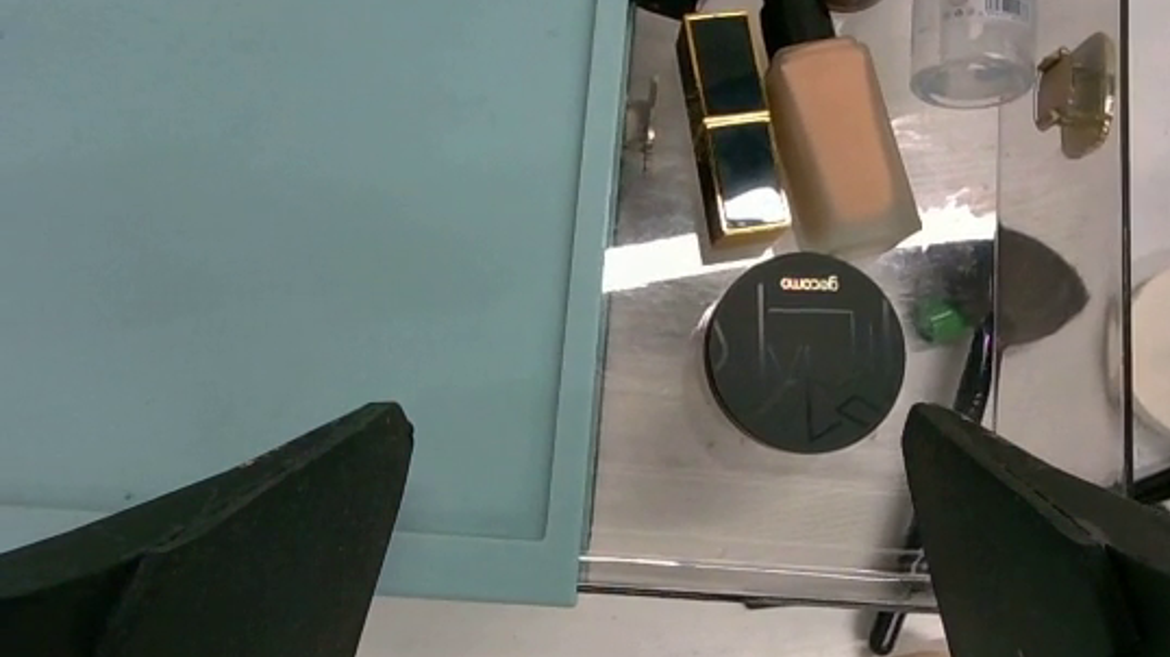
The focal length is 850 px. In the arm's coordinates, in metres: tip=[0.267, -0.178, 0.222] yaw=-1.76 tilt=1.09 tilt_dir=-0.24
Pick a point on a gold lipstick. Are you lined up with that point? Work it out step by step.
Gold lipstick: at (733, 122)
Where the gripper would land if lowered straight down: (642, 470)
Offset right in the picture ≈ 0.026 m
Offset up in the picture ≈ 0.105 m
Picture right, in the arm's axes = (cos(yaw), sin(yaw)) = (cos(-1.76), sin(-1.76)) = (-0.188, -0.982)
Picture up, in the arm's axes = (-sin(yaw), cos(yaw)) = (0.982, -0.188)
Move = offset right × picture right + offset up × picture up = 0.026 × (-0.188, -0.982) + 0.105 × (0.982, -0.188) = (0.098, -0.045) m
New position = tip + move = (0.267, -0.178) + (0.098, -0.045) = (0.365, -0.223) m
Distance to move = √(0.098² + (-0.045)²) = 0.108 m
Lined up (within 0.02 m)? 0.108 ≥ 0.02, so no
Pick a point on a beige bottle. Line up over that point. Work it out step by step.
Beige bottle: at (831, 122)
Where the gripper would land if lowered straight down: (642, 470)
Offset right in the picture ≈ 0.057 m
Offset up in the picture ≈ 0.103 m
Picture right, in the arm's axes = (cos(yaw), sin(yaw)) = (cos(-1.76), sin(-1.76)) = (-0.188, -0.982)
Picture up, in the arm's axes = (-sin(yaw), cos(yaw)) = (0.982, -0.188)
Move = offset right × picture right + offset up × picture up = 0.057 × (-0.188, -0.982) + 0.103 × (0.982, -0.188) = (0.090, -0.075) m
New position = tip + move = (0.267, -0.178) + (0.090, -0.075) = (0.357, -0.253) m
Distance to move = √(0.090² + (-0.075)²) = 0.117 m
Lined up before the move (within 0.02 m)? 0.117 ≥ 0.02, so no
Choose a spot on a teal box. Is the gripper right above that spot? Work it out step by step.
Teal box: at (285, 122)
Where the gripper would land if lowered straight down: (642, 470)
Offset right in the picture ≈ -0.093 m
Offset up in the picture ≈ 0.079 m
Picture right, in the arm's axes = (cos(yaw), sin(yaw)) = (cos(-1.76), sin(-1.76)) = (-0.188, -0.982)
Picture up, in the arm's axes = (-sin(yaw), cos(yaw)) = (0.982, -0.188)
Move = offset right × picture right + offset up × picture up = -0.093 × (-0.188, -0.982) + 0.079 × (0.982, -0.188) = (0.095, 0.076) m
New position = tip + move = (0.267, -0.178) + (0.095, 0.076) = (0.362, -0.102) m
Distance to move = √(0.095² + 0.076²) = 0.122 m
Lined up (within 0.02 m)? 0.122 ≥ 0.02, so no
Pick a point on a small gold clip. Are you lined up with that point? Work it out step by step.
Small gold clip: at (1071, 90)
Where the gripper would land if lowered straight down: (642, 470)
Offset right in the picture ≈ 0.130 m
Offset up in the picture ≈ 0.112 m
Picture right, in the arm's axes = (cos(yaw), sin(yaw)) = (cos(-1.76), sin(-1.76)) = (-0.188, -0.982)
Picture up, in the arm's axes = (-sin(yaw), cos(yaw)) = (0.982, -0.188)
Move = offset right × picture right + offset up × picture up = 0.130 × (-0.188, -0.982) + 0.112 × (0.982, -0.188) = (0.086, -0.149) m
New position = tip + move = (0.267, -0.178) + (0.086, -0.149) = (0.353, -0.327) m
Distance to move = √(0.086² + (-0.149)²) = 0.172 m
Lined up (within 0.02 m)? 0.172 ≥ 0.02, so no
